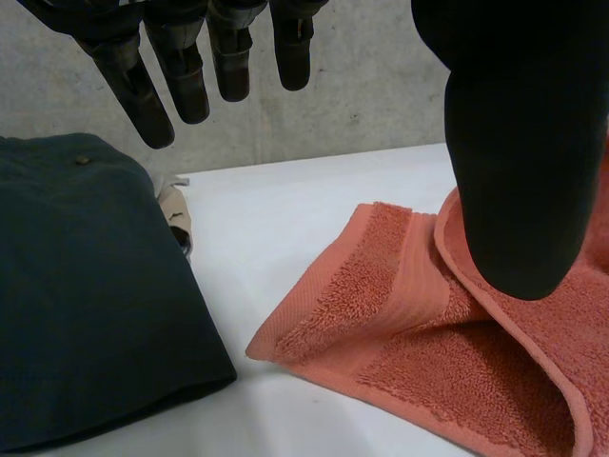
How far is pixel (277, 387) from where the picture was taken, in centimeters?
20
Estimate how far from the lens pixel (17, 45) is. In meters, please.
0.53
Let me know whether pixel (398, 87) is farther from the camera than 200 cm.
No
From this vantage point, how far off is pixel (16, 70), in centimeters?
54
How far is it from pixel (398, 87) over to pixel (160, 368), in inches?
30
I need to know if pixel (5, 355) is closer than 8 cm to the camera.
No
